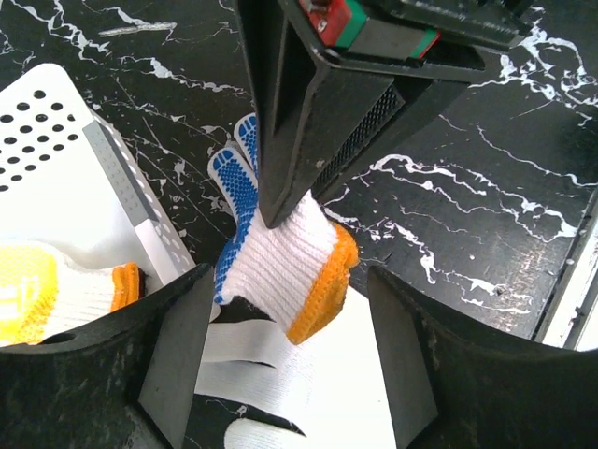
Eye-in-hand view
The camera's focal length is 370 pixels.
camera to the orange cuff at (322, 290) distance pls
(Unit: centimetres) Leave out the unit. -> 13.5
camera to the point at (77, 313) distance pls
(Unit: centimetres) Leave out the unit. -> 25.1
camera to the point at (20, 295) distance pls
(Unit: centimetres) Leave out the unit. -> 27.4
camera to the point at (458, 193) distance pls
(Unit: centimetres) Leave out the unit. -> 26.5
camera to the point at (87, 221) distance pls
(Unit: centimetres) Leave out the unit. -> 30.9
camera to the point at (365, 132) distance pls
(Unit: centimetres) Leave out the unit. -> 11.4
